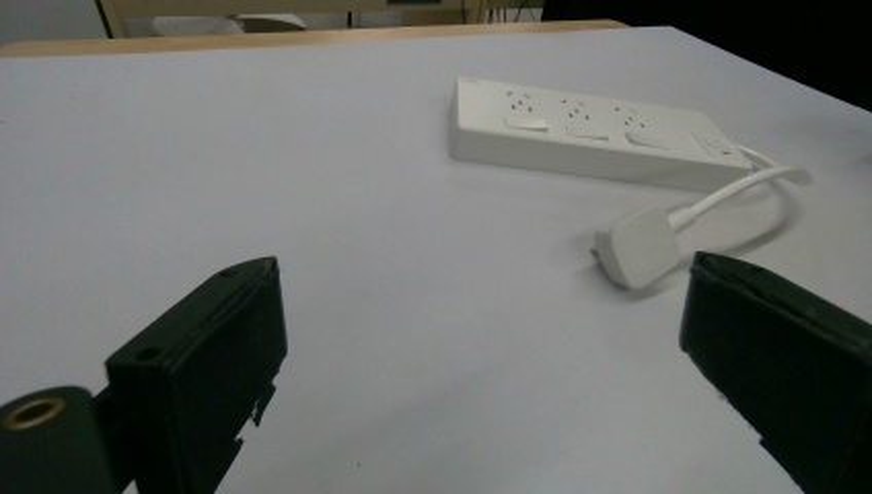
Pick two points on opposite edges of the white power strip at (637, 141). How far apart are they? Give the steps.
Real size ≈ 21.2 cm
Endpoints: (453, 117), (743, 155)
Size in pixels = √((743 − 453)² + (155 − 117)²) = 292 px
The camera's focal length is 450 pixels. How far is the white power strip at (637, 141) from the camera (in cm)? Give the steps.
Depth = focal length × real size ÷ size in pixels = 450 × 21.2 ÷ 292 = 32.7 cm
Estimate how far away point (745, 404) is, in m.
0.076
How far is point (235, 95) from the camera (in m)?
0.333
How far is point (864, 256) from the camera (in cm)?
29.0
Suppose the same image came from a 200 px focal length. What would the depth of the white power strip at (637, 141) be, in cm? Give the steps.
Depth = focal length × real size ÷ size in pixels = 200 × 21.2 ÷ 292 = 14.5 cm
